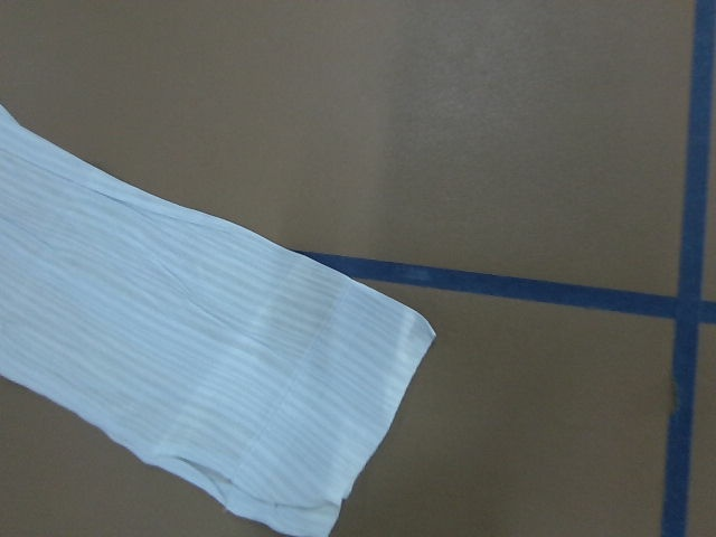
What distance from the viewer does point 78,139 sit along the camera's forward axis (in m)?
0.284

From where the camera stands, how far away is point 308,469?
241 millimetres

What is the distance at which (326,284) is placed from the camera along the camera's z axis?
0.253 metres

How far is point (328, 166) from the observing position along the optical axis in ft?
0.862

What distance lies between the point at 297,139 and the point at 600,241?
15.6cm

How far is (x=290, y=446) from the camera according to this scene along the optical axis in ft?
0.802

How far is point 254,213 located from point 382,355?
0.097m

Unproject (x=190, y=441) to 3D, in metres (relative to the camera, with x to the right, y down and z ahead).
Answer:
(-0.082, 0.085, 0.251)

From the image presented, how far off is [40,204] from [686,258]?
32.6cm

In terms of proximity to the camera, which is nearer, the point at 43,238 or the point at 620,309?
the point at 620,309

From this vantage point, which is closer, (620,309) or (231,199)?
(620,309)

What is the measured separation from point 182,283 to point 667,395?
234mm

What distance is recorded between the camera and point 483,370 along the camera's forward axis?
24.0cm

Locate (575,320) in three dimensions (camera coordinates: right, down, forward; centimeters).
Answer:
(9.9, 2.5, 23.8)

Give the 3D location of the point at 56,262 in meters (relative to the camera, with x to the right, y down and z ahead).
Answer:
(-0.160, -0.002, 0.274)

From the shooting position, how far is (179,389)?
255mm

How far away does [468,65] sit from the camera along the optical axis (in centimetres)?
26.0

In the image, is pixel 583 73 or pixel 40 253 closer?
pixel 583 73

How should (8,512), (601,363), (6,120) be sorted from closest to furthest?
(601,363), (8,512), (6,120)

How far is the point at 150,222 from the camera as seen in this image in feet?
0.885

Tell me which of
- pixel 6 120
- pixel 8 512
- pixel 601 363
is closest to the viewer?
pixel 601 363

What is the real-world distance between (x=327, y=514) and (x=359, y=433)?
0.040m
